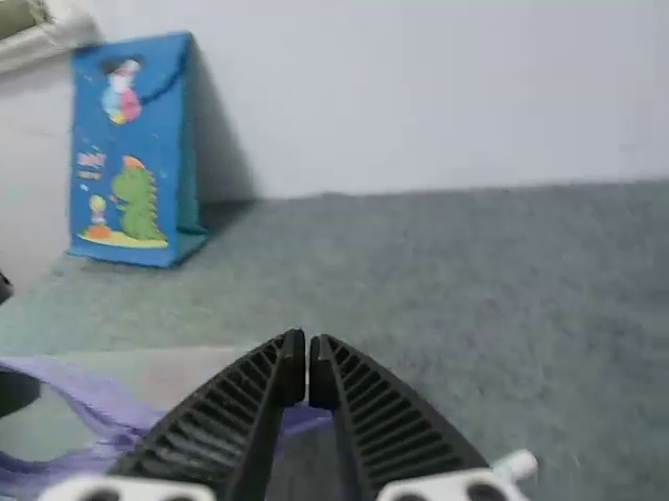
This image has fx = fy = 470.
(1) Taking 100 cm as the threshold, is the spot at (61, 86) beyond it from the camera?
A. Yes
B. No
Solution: B.
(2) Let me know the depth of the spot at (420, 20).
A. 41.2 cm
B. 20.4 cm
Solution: A.
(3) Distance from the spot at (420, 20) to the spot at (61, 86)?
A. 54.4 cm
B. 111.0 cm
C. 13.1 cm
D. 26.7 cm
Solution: A.
